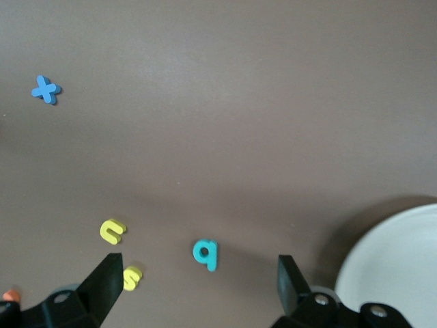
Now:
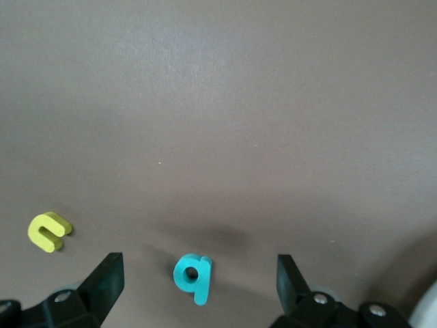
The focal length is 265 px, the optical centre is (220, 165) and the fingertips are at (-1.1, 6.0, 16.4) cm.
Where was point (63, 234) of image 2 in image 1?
[121, 232]
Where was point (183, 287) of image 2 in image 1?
[199, 260]
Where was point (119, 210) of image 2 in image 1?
[156, 214]
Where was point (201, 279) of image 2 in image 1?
[211, 255]
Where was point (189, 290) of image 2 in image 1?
[203, 262]
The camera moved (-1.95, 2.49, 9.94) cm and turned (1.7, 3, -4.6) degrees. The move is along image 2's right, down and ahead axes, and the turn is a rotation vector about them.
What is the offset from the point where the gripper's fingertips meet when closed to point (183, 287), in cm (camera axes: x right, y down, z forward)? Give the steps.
Match in image 1: (199, 260)
Lens distortion: small
Without the rotation = (199, 260) rotated by (-1.7, -3, 4.6) degrees = (177, 267)
Disparity in y = 267 - 287 = -20 px
Pixels from centre = 267 - 165 = 102 px
Depth = (focal length * move down - pixels from centre * move ahead) / disparity = (265 * 2.49 - 102 * 9.94) / (-20) = (659.85 - 1013.88) / (-20) = -354.03 / (-20) = 17.7 cm
Right of the camera = (x - centre x) * depth / focal length = (183 - 220) * 17.7 / 265 = -2.5 cm
Down from the camera = (y - centre y) * depth / focal length = (287 - 165) * 17.7 / 265 = 8.1 cm
Offset = (right, down, depth) - fingertips = (-2.5, 8.1, 17.7) - (-1.1, 6.0, 16.4) = (-1.4, 2.1, 1.3) cm
If I closed now, would that point be between the fingertips? no
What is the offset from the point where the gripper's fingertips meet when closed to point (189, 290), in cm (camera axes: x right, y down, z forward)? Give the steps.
Match in image 1: (203, 262)
Lens distortion: small, but there's too little parallax to triangulate reliably
Estimated depth ~ 17.9 cm
Right of the camera = (x - centre x) * depth / focal length = (189 - 220) * 17.9 / 265 = -2.1 cm
Down from the camera = (y - centre y) * depth / focal length = (290 - 165) * 17.9 / 265 = 8.4 cm
Offset = (right, down, depth) - fingertips = (-2.1, 8.4, 17.9) - (-1.1, 6.0, 16.4) = (-1.0, 2.4, 1.5) cm
If I closed now, would that point be between the fingertips? no
